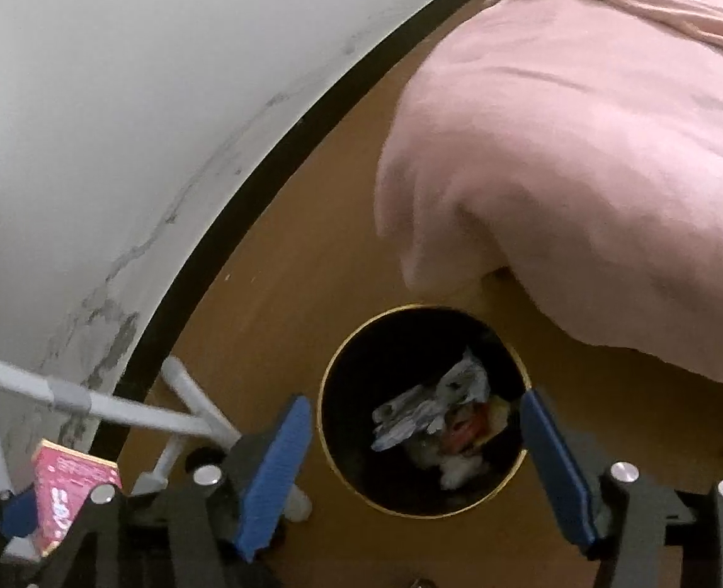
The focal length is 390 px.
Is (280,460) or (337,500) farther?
(337,500)

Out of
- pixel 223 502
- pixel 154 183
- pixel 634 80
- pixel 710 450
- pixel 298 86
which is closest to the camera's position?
pixel 223 502

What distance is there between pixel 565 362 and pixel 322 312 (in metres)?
0.469

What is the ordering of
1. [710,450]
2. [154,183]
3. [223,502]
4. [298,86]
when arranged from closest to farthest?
[223,502]
[710,450]
[154,183]
[298,86]

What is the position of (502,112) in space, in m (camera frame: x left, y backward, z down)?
(-0.107, -0.266, -0.145)

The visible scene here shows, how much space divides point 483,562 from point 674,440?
0.376 meters

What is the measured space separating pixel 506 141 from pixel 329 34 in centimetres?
82.4

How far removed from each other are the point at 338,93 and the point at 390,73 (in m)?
0.201

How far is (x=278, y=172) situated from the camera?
942 mm

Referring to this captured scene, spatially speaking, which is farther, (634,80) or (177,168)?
(177,168)

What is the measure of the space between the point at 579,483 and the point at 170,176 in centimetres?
87.0

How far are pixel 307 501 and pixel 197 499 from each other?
65.4cm

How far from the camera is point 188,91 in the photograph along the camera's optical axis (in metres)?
0.667

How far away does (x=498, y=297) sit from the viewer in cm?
65.4

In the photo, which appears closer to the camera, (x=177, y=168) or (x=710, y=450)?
(x=710, y=450)

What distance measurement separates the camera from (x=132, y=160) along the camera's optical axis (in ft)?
2.131

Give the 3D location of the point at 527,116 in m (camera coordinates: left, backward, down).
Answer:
(-0.123, -0.256, -0.138)

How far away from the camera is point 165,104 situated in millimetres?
644

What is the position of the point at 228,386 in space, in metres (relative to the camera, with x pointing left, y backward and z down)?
(0.294, -0.795, 0.198)

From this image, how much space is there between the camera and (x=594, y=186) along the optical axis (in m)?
0.220

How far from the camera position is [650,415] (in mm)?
472

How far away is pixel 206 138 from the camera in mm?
759

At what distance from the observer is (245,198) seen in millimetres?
904
